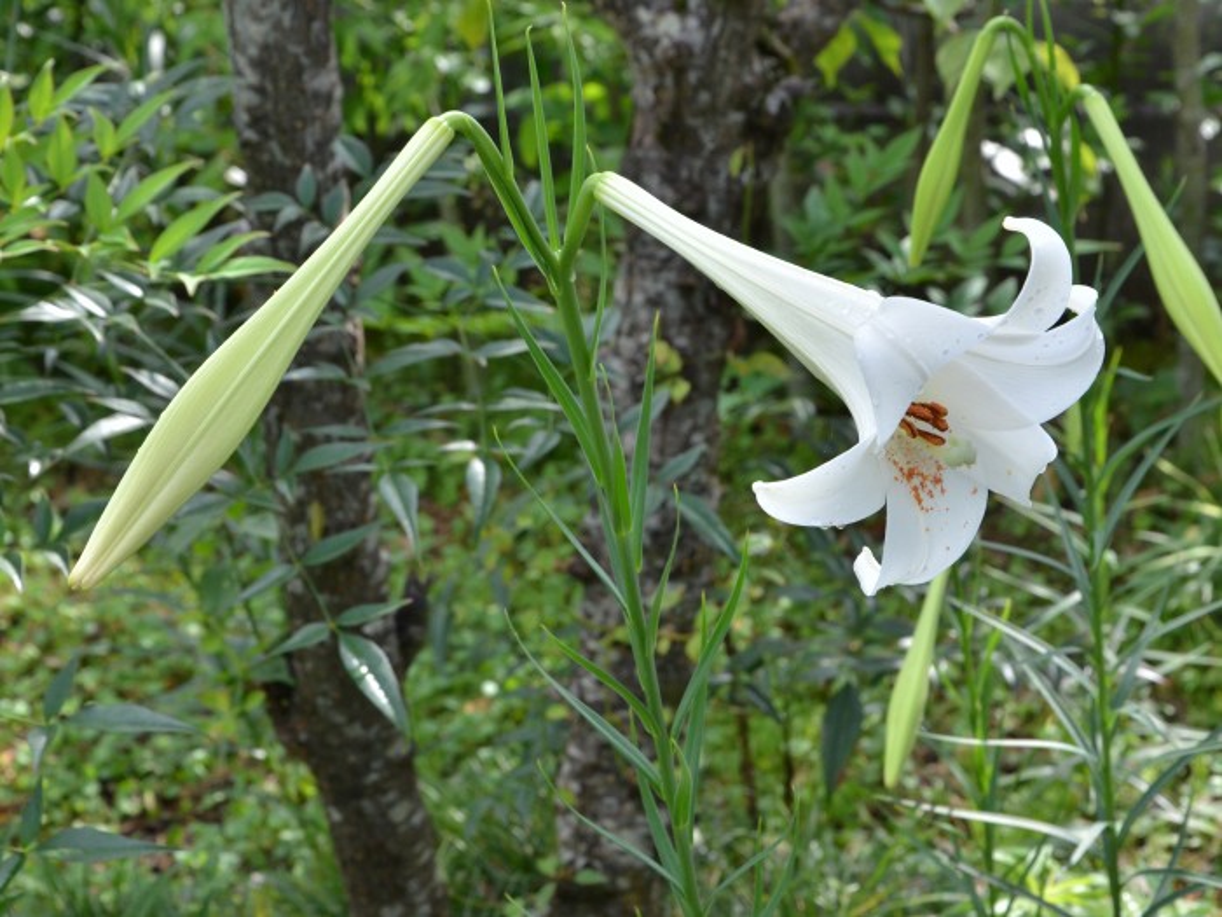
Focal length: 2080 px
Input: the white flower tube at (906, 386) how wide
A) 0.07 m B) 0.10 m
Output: B
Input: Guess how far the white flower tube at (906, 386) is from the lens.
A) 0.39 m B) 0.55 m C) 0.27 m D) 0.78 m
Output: B
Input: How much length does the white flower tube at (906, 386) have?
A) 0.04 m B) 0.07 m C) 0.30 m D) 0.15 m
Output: D
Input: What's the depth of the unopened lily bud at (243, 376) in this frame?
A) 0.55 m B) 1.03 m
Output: A
